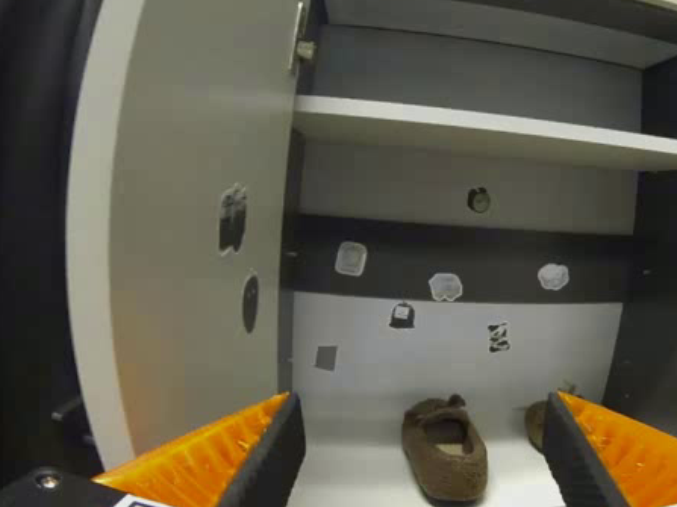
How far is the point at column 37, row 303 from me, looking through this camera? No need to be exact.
26 inches
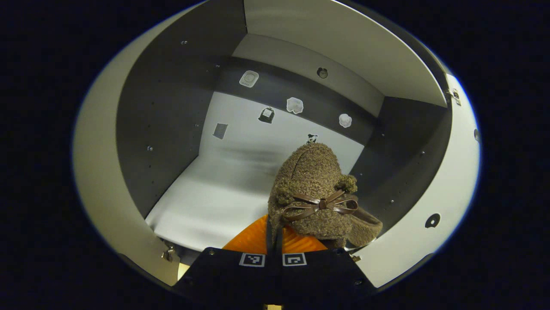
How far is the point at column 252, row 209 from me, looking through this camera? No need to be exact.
10 inches
